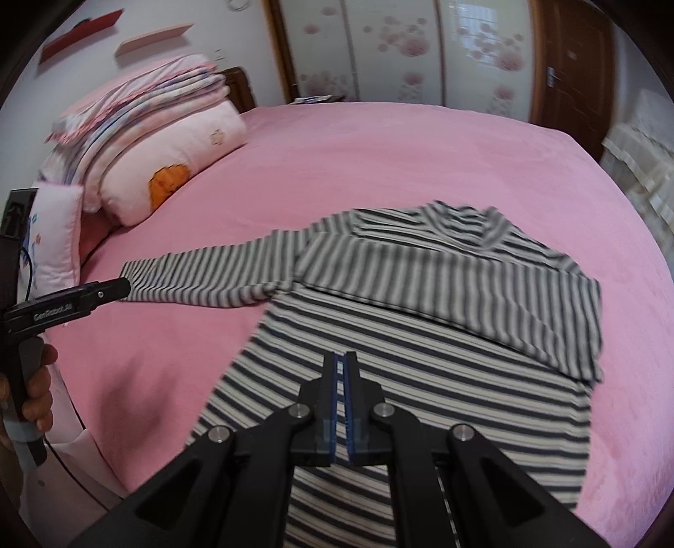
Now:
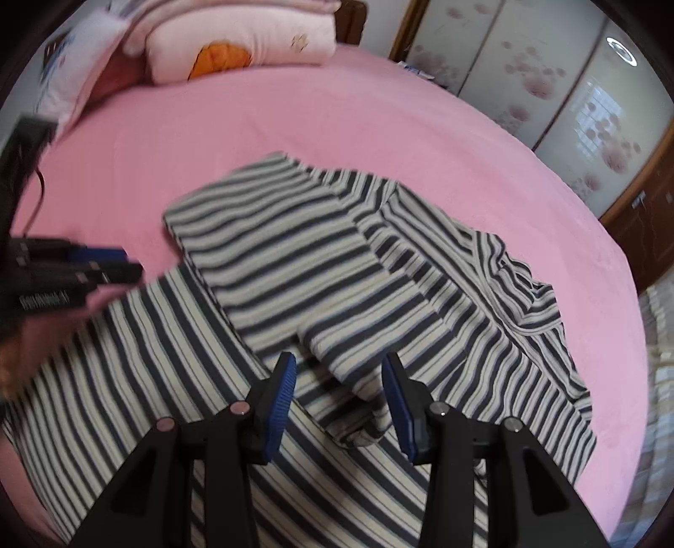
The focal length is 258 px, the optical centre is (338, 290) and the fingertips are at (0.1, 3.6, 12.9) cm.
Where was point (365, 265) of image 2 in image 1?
[363, 269]
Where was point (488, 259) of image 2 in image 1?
[437, 219]
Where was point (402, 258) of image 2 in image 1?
[382, 251]
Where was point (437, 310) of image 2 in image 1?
[419, 269]
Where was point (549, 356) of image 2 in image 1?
[517, 251]
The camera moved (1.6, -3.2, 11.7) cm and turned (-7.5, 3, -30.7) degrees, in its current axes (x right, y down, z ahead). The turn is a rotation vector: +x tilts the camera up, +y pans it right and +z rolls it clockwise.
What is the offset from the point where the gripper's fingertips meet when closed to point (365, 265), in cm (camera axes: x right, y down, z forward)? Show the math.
Match in image 1: (363, 269)
Lens distortion: small
With the camera's turn undone = (363, 269) rotated by (7.5, -3, 30.7) degrees = (367, 249)
Shift in y = 249 - 265 = -16 px
Pixels from centre = 249 - 290 = -41 px
Depth = (focal length * move down - pixels from centre * move ahead) / shift = (258 * (-3.2) - (-41) * 11.7) / (-16) = (-825.6 - (-479.7)) / (-16) = -345.9 / (-16) = 21.6 cm
Right of the camera = (x - centre x) * depth / focal length = (365 - 338) * 21.6 / 258 = 2.3 cm
Down from the camera = (y - centre y) * depth / focal length = (265 - 290) * 21.6 / 258 = -2.1 cm
From the fingertips = (right, down, depth) - fingertips = (2.3, -2.1, 21.6) - (0.1, 3.6, 12.9) = (2.2, -5.7, 8.7) cm
Between the fingers? no
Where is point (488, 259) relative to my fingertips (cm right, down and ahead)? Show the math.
Match in image 1: (437, 219)
Lens distortion: too large to triangulate
Estimated depth: about 26.2 cm
Right of the camera: about 17.5 cm
Down from the camera: about -3.7 cm
From the fingertips = (right, down, depth) - fingertips = (17.5, -3.7, 26.2) - (0.1, 3.6, 12.9) = (17.4, -7.3, 13.3) cm
Between the fingers? no
